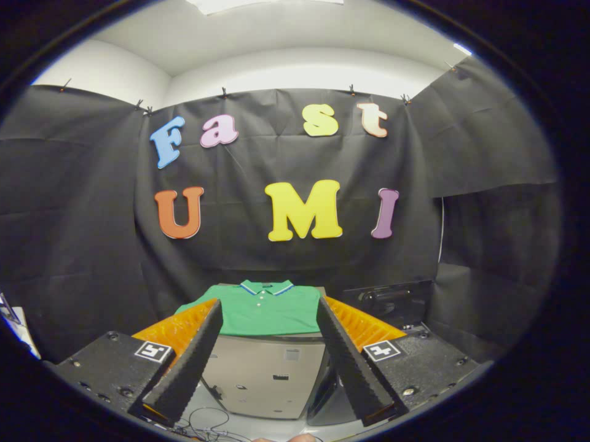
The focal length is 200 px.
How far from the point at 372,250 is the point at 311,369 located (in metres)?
0.805

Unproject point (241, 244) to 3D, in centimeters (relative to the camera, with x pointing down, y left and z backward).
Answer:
(14.2, 27.5, -100.1)

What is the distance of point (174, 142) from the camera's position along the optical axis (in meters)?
0.992

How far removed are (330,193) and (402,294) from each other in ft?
2.124

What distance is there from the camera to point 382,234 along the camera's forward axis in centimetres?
102.2

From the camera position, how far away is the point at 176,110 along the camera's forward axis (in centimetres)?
99.0

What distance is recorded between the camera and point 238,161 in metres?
0.992

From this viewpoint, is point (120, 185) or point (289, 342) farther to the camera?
point (120, 185)

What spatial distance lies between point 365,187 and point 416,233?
1.423 ft

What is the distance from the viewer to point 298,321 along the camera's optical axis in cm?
40.7

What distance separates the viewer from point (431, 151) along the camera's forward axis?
88.4 centimetres

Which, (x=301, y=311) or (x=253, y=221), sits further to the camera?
(x=253, y=221)

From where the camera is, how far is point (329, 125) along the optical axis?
39.55 inches

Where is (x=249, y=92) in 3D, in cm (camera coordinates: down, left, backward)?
(-95.7, 26.1, -98.5)

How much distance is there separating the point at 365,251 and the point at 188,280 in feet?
3.419

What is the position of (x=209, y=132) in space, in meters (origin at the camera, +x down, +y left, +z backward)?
(-0.617, 0.491, -0.991)

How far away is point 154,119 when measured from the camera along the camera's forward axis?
3.241ft

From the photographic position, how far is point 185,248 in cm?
101.6

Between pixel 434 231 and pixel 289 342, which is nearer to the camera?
pixel 289 342

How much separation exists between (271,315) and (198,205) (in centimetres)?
82.8

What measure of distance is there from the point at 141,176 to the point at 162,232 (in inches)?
18.48
